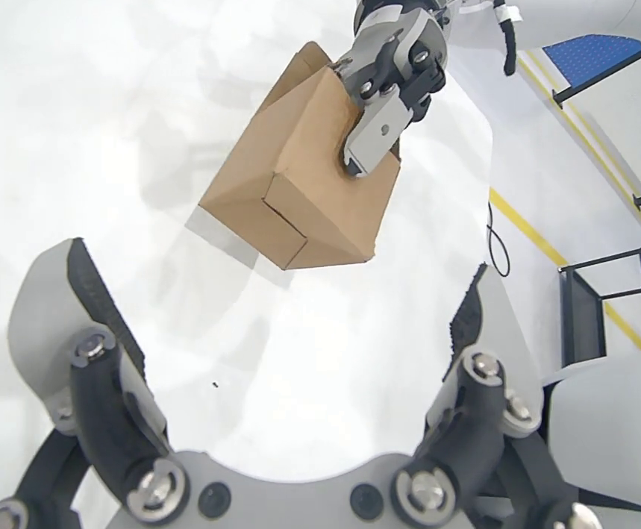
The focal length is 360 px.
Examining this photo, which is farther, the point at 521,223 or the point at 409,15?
the point at 521,223

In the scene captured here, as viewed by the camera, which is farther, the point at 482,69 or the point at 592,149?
the point at 592,149

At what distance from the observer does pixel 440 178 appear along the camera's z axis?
50.5 centimetres

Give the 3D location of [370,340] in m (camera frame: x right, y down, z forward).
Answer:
(0.047, 0.072, 0.344)

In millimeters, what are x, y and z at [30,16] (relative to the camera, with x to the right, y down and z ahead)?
(-206, -177, 220)

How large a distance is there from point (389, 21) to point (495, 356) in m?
0.221

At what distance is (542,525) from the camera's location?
0.220 ft

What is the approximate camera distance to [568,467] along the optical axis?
18.62 inches

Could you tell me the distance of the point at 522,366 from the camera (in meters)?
0.092

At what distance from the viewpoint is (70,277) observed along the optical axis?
7.9cm

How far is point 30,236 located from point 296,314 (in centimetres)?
19.3

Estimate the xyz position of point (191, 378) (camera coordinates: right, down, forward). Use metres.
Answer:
(-0.085, 0.076, 0.233)

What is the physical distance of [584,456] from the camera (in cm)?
45.3

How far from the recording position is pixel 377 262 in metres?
0.378

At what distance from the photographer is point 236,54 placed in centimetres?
32.9

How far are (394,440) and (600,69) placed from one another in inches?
133.26

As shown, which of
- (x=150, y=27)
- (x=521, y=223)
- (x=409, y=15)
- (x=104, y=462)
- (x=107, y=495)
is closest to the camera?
(x=104, y=462)

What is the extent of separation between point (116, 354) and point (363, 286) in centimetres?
29.5

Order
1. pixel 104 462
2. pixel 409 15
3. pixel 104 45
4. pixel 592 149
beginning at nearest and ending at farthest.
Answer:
pixel 104 462 → pixel 409 15 → pixel 104 45 → pixel 592 149

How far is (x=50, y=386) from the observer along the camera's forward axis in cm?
7.0

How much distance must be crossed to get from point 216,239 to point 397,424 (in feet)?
0.768

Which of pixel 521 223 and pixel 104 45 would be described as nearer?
pixel 104 45

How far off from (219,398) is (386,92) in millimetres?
219
